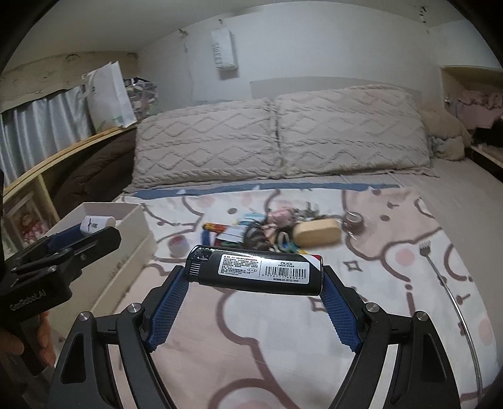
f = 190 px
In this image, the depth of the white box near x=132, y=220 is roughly 33 centimetres.
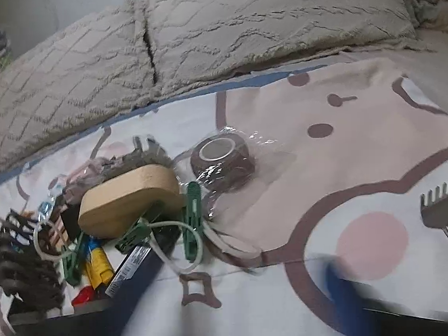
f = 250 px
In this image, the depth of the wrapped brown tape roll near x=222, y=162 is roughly 18 centimetres.
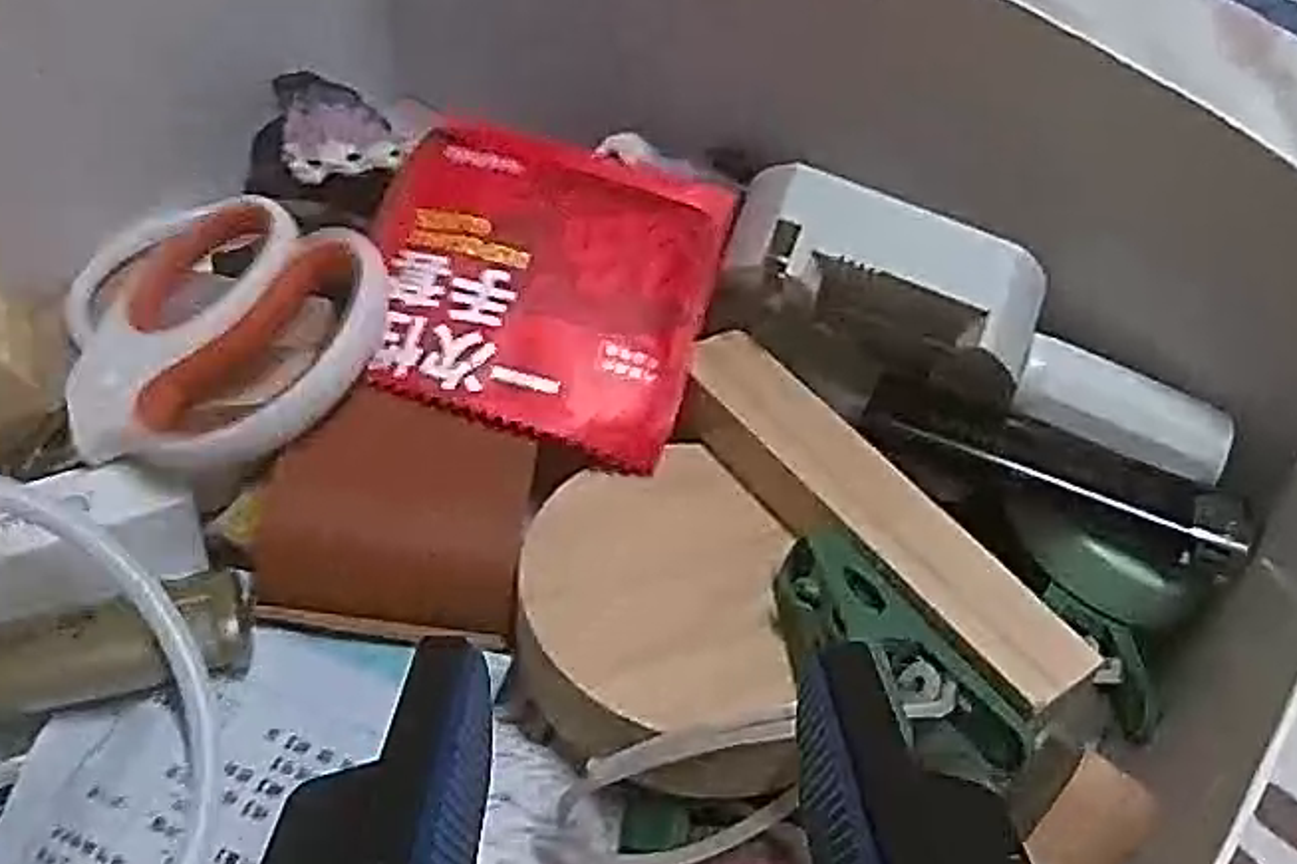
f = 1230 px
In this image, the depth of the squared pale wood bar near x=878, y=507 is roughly 20 centimetres.
